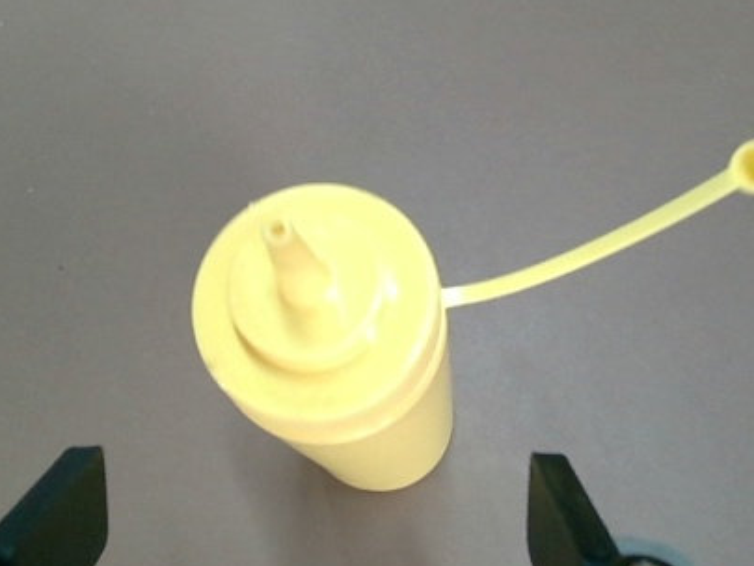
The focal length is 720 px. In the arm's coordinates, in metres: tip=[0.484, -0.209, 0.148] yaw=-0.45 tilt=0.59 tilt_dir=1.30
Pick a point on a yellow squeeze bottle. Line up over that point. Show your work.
Yellow squeeze bottle: pixel (323, 302)
Spot straight below the gripper: (389, 513)
Error right in the image ≈ 0.004 m
Error up in the image ≈ 0.032 m
Image right, in the arm's axes = (cos(yaw), sin(yaw)) = (cos(-0.45), sin(-0.45)) = (0.900, -0.435)
Image up, in the arm's axes = (-sin(yaw), cos(yaw)) = (0.435, 0.900)
Move = error right × image right + error up × image up = 0.004 × (0.900, -0.435) + 0.032 × (0.435, 0.900) = (0.018, 0.027) m
Target = tip + move = (0.484, -0.209) + (0.018, 0.027) = (0.502, -0.182) m
Length of the move = √(0.018² + 0.027²) = 0.032 m
Lined up already (within 0.02 m)? 0.032 ≥ 0.02, so no
